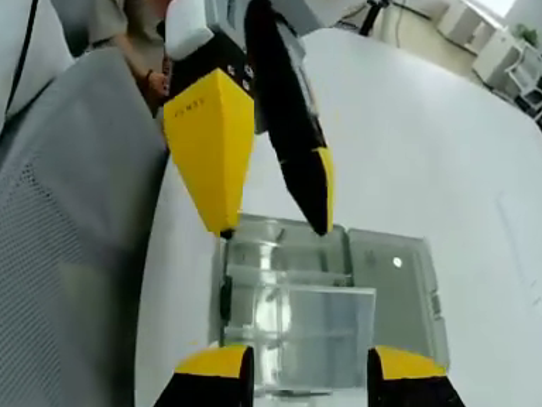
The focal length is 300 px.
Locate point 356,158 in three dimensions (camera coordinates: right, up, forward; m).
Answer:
(0.122, 0.065, 0.416)

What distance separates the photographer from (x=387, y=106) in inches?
20.41

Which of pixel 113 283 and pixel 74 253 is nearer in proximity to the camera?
pixel 74 253

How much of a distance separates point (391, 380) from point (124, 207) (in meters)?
0.299

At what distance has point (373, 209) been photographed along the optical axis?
0.373 metres

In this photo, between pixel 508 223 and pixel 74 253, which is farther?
pixel 508 223

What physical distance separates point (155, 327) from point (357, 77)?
55.9cm

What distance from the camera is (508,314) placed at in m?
0.322

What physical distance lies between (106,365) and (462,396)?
0.390m

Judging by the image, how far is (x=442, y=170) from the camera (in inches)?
17.95

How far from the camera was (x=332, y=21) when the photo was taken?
0.159 m

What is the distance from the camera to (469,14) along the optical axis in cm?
302.7

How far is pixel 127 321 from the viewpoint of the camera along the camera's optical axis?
10.00 inches

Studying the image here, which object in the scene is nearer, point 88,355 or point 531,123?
point 88,355

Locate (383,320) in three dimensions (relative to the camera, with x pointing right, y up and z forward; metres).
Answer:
(0.110, -0.117, 0.266)

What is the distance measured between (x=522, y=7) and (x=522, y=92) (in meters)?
2.710

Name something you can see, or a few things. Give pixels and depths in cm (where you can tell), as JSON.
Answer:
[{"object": "grey mesh chair", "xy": [30, 338]}, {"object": "box", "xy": [402, 280], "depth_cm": 29.5}]

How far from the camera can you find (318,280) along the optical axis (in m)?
0.264
